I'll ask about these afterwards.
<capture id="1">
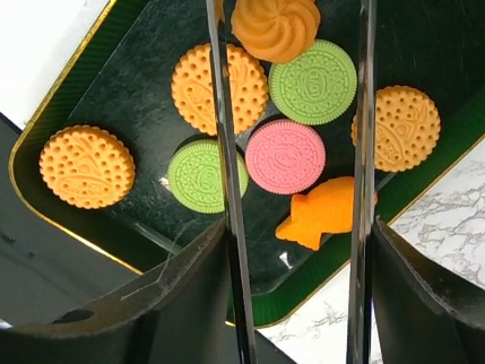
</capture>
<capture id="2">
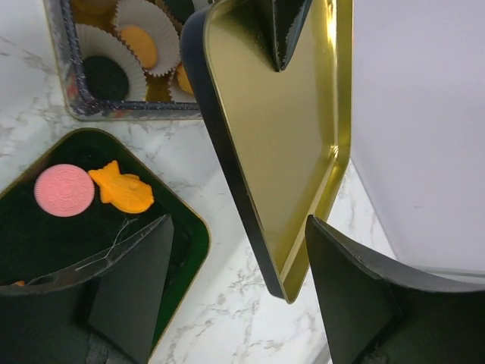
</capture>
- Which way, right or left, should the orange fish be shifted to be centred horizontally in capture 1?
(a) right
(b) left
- b
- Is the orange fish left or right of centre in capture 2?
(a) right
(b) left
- b
